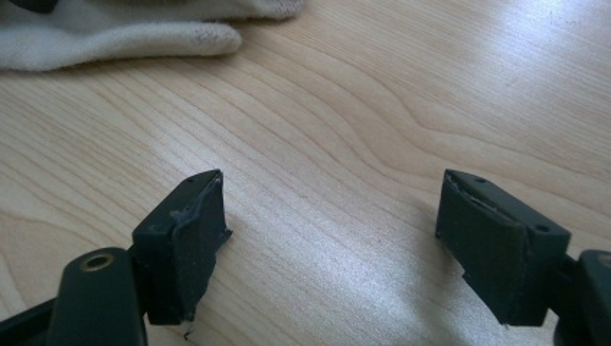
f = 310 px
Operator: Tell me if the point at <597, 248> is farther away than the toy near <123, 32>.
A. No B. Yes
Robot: A
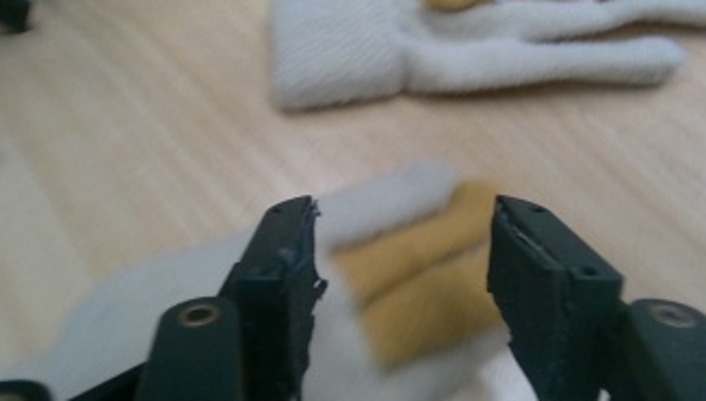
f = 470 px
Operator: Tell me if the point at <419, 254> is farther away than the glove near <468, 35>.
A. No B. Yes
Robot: A
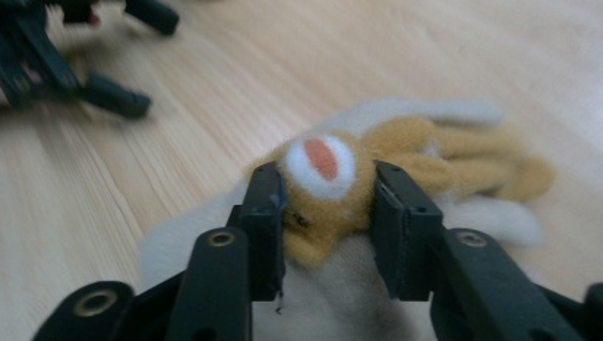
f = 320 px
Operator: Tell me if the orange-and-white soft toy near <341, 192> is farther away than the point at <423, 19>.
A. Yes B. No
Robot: B
